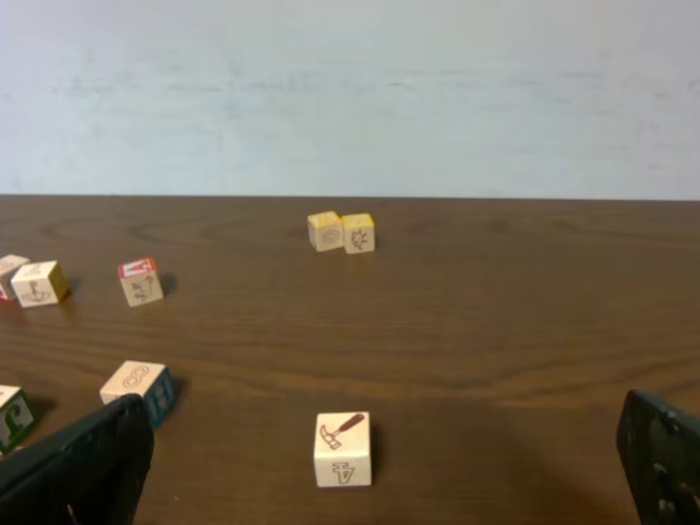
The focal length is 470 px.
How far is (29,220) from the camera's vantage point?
23.47 inches

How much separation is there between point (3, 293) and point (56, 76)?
29.4 cm

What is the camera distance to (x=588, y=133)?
530 mm

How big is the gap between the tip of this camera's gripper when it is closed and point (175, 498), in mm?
222

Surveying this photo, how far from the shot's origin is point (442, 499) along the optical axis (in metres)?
0.254

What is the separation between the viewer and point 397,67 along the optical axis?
524 mm

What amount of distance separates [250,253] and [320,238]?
0.247ft

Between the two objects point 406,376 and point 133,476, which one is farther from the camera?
point 406,376

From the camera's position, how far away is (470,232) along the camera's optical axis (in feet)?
1.675

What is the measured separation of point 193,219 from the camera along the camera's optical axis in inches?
22.70

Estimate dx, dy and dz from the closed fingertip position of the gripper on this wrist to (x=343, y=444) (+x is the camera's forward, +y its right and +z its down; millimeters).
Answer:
(159, -8, 63)

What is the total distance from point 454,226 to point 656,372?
256mm

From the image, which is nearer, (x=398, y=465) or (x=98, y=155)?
(x=398, y=465)

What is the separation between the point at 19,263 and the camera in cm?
44.3

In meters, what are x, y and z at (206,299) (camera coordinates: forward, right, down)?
(0.429, -0.127, 0.033)

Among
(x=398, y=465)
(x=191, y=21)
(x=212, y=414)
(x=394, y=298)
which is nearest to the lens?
(x=398, y=465)

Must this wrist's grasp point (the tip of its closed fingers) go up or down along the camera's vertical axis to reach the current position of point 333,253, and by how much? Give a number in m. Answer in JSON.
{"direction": "up", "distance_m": 0.044}

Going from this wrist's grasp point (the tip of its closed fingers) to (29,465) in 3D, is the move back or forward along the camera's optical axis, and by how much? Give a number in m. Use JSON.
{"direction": "back", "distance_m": 0.024}

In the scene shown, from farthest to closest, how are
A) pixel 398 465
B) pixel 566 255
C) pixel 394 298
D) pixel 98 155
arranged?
1. pixel 98 155
2. pixel 566 255
3. pixel 394 298
4. pixel 398 465

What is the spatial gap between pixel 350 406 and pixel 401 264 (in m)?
0.182

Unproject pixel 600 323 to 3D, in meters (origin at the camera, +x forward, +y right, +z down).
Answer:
(0.367, 0.200, 0.048)

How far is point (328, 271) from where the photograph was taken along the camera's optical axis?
45.8 cm

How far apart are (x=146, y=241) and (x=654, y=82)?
0.583m

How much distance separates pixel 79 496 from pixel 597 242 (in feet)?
1.646

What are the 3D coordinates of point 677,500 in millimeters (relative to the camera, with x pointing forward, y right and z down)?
(75, 54, 40)

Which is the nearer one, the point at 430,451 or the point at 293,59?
the point at 430,451

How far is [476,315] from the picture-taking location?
38.6 cm
